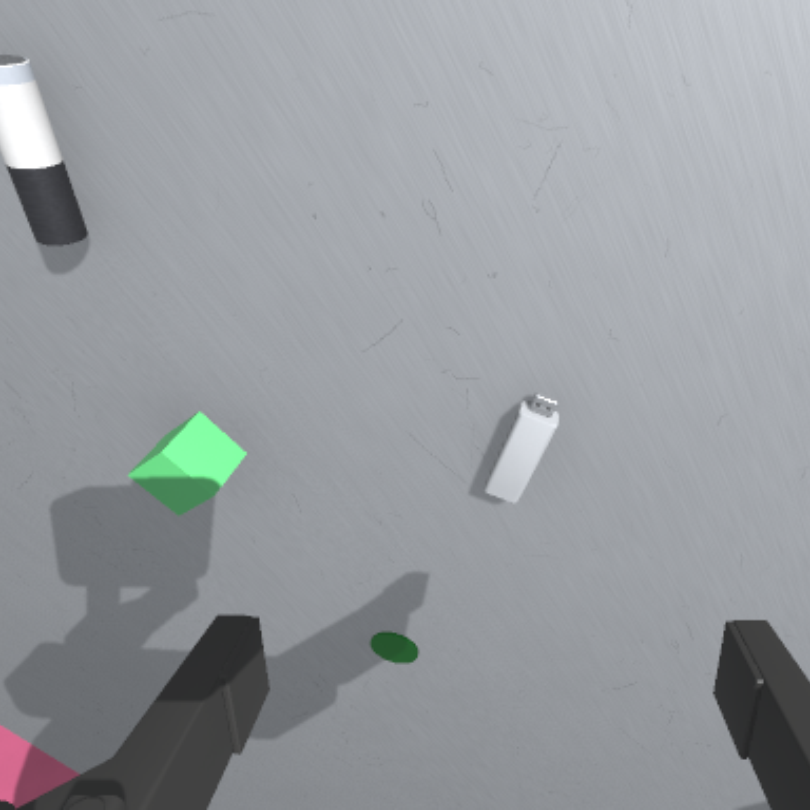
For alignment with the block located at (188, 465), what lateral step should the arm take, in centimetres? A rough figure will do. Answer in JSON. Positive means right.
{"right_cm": -11}
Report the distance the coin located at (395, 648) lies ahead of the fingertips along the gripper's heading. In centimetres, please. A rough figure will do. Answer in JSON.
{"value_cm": 16}
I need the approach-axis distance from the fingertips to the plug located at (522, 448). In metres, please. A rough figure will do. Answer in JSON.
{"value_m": 0.10}
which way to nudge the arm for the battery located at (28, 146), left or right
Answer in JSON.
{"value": "left"}
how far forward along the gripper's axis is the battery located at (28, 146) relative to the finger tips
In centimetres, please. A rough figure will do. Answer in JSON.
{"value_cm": 9}
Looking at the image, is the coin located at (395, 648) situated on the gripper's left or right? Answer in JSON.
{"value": "left"}
